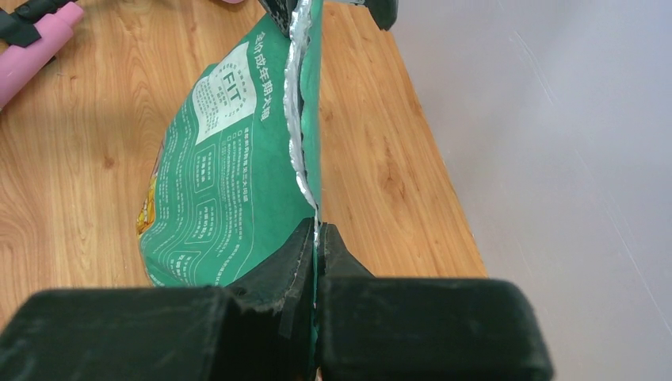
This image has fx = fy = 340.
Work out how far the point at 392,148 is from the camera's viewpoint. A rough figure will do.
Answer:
Its depth is about 66 centimetres.
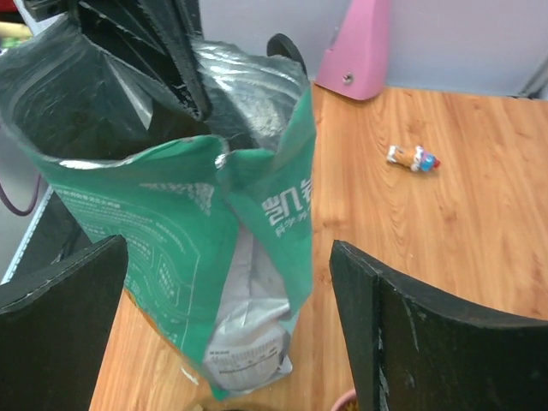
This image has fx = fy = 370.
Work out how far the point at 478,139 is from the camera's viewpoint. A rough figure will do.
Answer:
Its depth is about 67 centimetres.
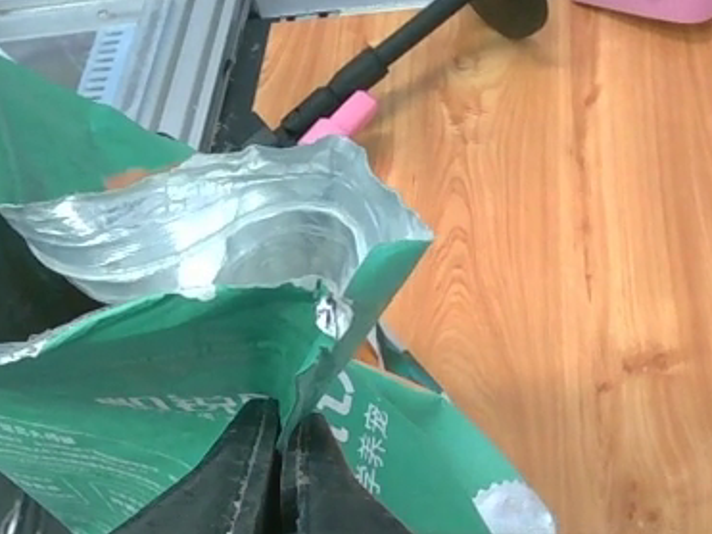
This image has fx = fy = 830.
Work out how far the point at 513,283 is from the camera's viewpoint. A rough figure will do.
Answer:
Its depth is about 53 centimetres.
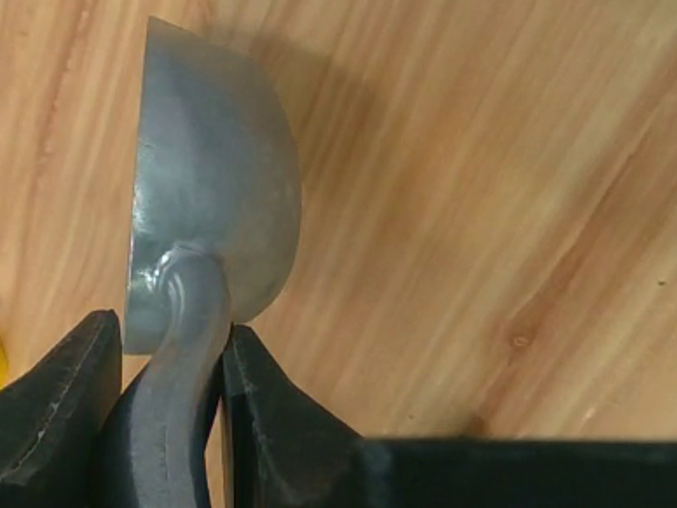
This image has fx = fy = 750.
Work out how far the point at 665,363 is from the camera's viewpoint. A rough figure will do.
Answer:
Its depth is about 20 centimetres.
